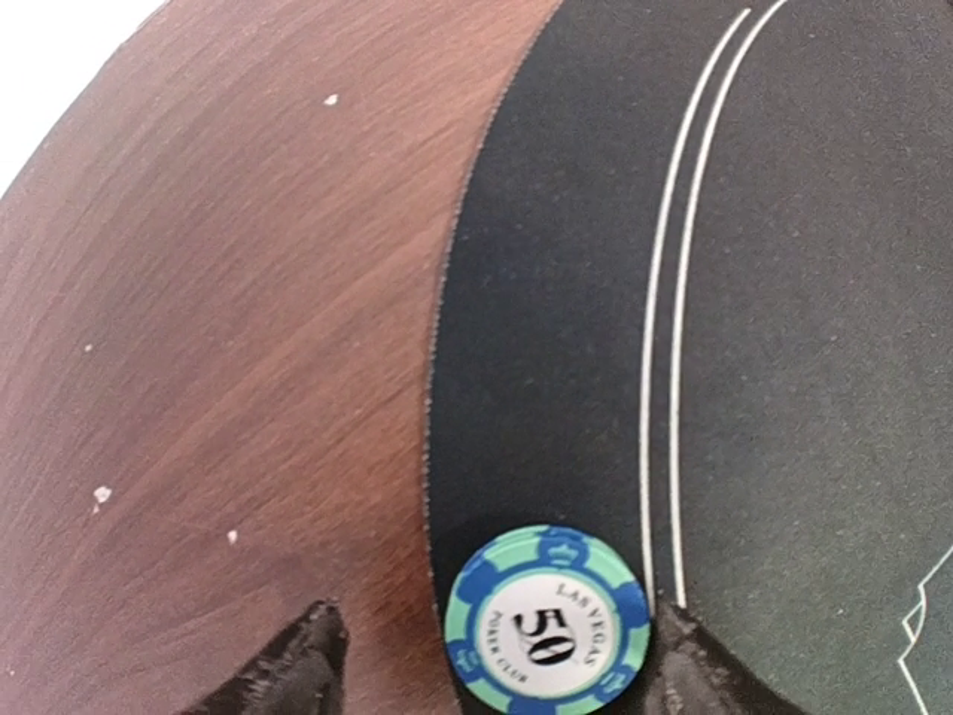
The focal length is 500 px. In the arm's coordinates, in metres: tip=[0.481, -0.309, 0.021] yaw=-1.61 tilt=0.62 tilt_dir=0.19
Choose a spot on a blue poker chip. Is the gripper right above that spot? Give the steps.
Blue poker chip: pixel (547, 626)
Where the gripper would land: (495, 632)
Gap right in the picture ≈ 0.011 m
Gap up in the picture ≈ 0.003 m
Picture right, in the arm's axes = (cos(yaw), sin(yaw)) = (cos(-1.61), sin(-1.61)) = (-0.039, -0.999)
Picture up, in the arm's axes = (-sin(yaw), cos(yaw)) = (0.999, -0.039)
Move = gap right × picture right + gap up × picture up = 0.011 × (-0.039, -0.999) + 0.003 × (0.999, -0.039) = (0.003, -0.011) m
New position = tip + move = (0.481, -0.309) + (0.003, -0.011) = (0.484, -0.320) m
Length of the move = √(0.003² + (-0.011)²) = 0.011 m
Lined up (within 0.02 m)? 0.011 < 0.02, so yes
